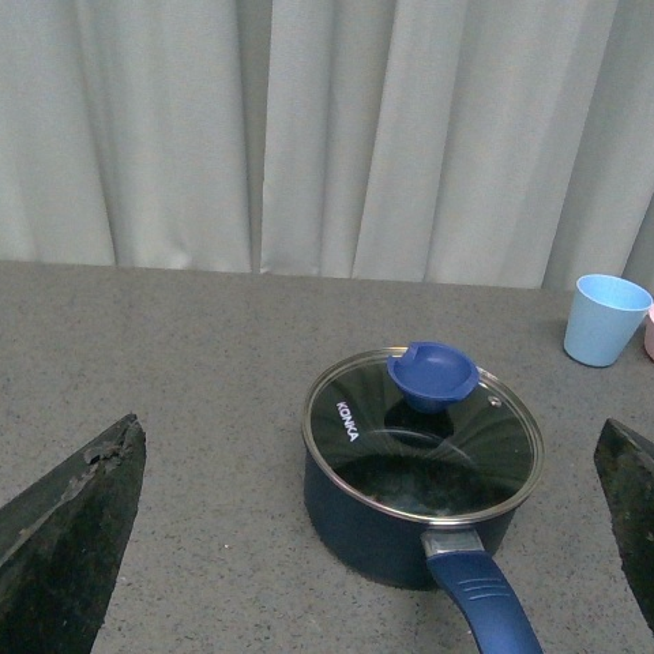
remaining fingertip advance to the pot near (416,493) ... 16 centimeters.
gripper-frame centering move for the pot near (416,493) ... Right: 5 centimeters and down: 18 centimeters.
